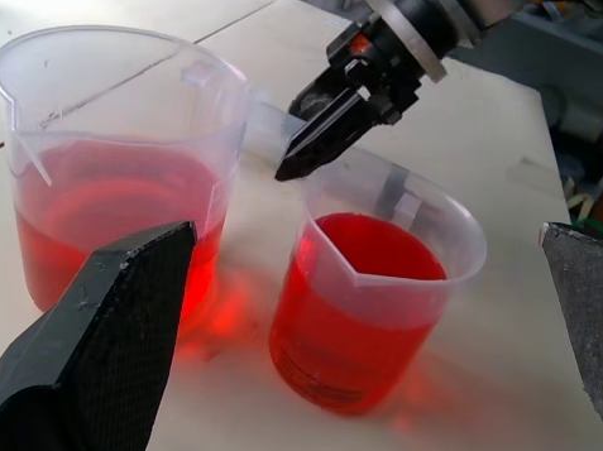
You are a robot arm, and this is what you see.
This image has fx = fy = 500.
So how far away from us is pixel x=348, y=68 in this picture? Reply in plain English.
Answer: The z-distance from the camera to pixel x=348, y=68 is 279mm.
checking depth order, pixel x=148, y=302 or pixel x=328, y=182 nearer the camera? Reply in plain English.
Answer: Of the two, pixel x=148, y=302 and pixel x=328, y=182, the one nearest the camera is pixel x=148, y=302.
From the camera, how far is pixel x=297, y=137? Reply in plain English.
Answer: Relative to the camera, pixel x=297, y=137 sits at a depth of 298mm.
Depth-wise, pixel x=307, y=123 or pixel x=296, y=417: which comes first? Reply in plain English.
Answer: Of pixel x=307, y=123 and pixel x=296, y=417, the lower depth value goes to pixel x=296, y=417.
